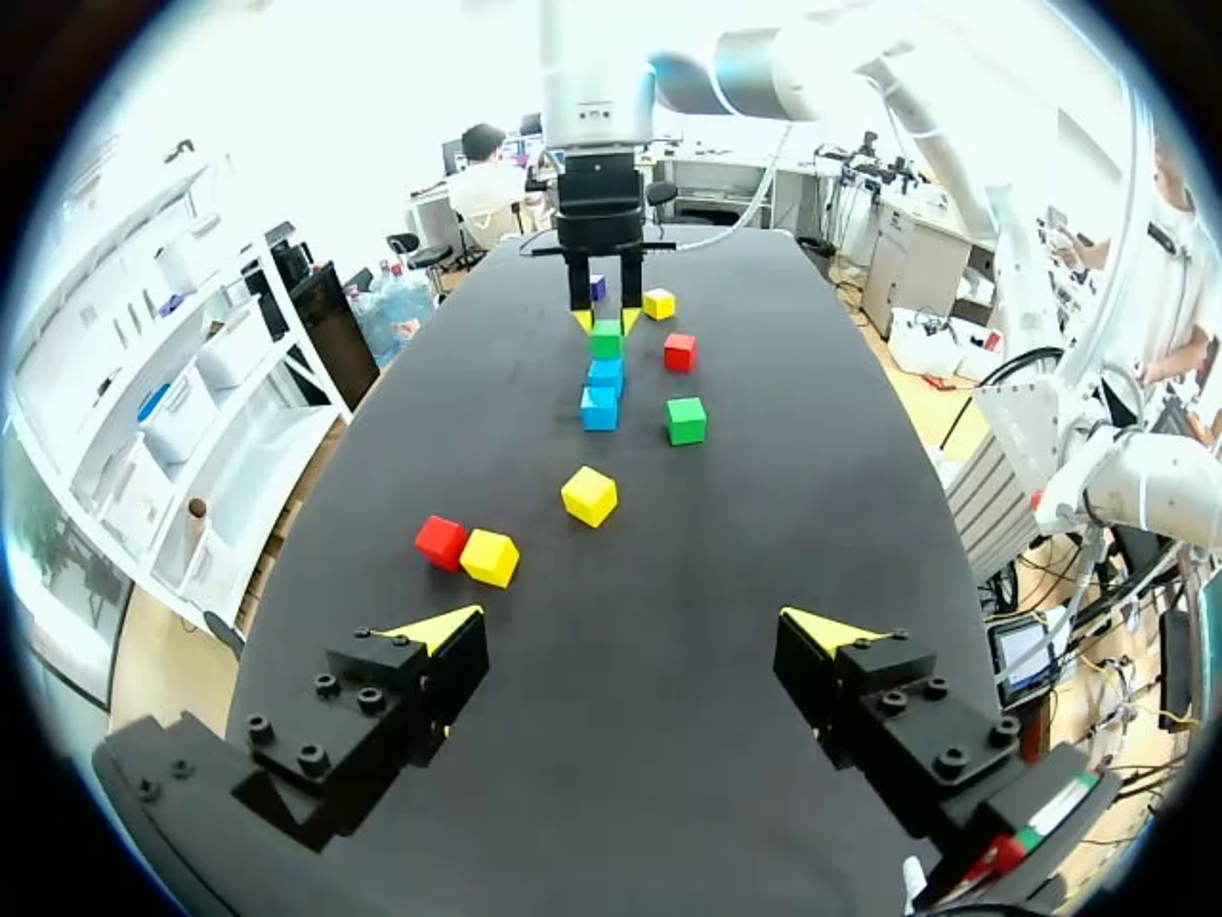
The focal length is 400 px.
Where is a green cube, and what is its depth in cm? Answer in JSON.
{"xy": [684, 411], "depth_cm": 35.9}
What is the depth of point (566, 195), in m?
0.279
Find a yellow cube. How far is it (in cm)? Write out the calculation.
Pixel: (587, 495)
Edges: (567, 482), (612, 509)
Apparent span = √((612 - 567)² + (509 - 482)²) = 52 px
True span ≈ 4.0 cm
Distance = focal length × true span / apparent span = 400 × 4.0 / 52 = 30.8 cm
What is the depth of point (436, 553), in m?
0.276
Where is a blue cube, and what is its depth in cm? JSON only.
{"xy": [600, 405], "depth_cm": 37.0}
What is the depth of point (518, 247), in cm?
79.1
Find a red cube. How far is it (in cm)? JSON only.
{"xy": [443, 539], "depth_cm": 28.4}
